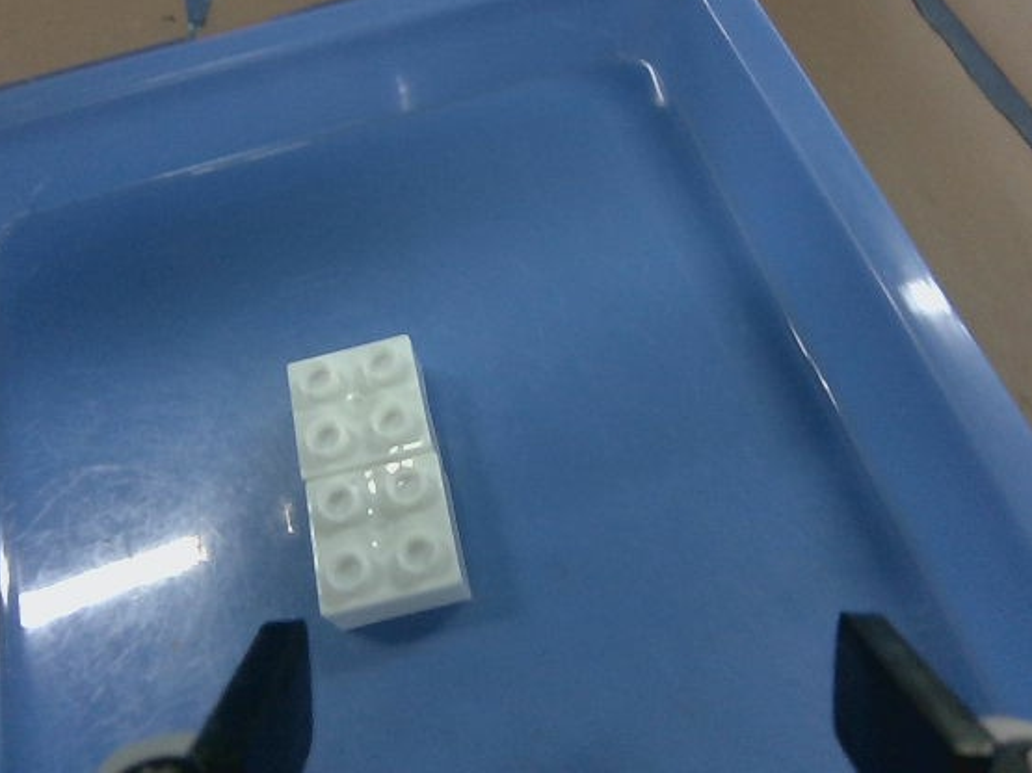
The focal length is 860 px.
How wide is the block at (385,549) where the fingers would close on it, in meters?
~0.033m
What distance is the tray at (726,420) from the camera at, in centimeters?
~22.4cm
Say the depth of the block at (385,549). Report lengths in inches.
~7.7in
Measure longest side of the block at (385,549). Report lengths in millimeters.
~66mm
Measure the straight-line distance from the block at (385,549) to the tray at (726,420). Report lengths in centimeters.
~9.3cm
